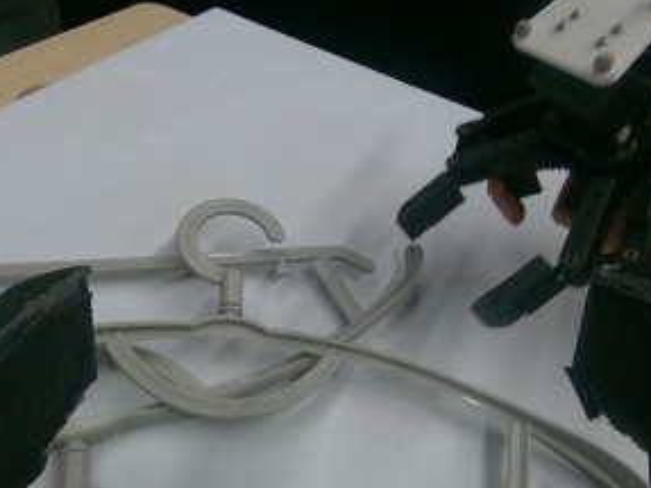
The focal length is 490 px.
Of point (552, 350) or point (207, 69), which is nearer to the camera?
point (552, 350)

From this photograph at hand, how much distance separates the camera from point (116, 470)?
0.217m

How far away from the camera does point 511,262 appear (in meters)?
0.383

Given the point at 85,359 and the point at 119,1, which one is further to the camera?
the point at 119,1

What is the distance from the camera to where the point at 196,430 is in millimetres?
239

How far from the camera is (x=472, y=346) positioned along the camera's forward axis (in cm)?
31.8

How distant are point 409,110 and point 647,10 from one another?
0.316 metres

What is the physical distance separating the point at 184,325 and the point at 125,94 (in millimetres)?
276

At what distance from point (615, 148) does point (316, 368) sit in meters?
0.176

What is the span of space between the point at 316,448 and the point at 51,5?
2.417m

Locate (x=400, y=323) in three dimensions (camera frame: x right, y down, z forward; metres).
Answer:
(0.047, 0.051, 0.318)

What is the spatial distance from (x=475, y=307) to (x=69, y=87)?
38.8 centimetres

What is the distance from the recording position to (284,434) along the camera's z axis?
0.249 meters

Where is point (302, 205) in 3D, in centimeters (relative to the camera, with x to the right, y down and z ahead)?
(-1.8, -2.9, 37.8)

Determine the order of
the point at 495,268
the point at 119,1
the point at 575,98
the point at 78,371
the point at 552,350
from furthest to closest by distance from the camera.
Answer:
1. the point at 119,1
2. the point at 495,268
3. the point at 552,350
4. the point at 575,98
5. the point at 78,371

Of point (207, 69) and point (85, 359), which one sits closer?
point (85, 359)

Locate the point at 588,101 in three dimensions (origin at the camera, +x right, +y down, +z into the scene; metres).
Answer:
(0.120, -0.065, 0.235)

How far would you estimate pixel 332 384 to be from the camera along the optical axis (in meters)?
0.275

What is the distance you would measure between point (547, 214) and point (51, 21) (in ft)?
7.146

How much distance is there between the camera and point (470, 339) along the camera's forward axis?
322mm

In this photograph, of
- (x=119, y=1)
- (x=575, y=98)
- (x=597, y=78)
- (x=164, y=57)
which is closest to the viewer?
(x=597, y=78)

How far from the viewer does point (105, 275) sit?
11.31 inches

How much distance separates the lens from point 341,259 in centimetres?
32.4
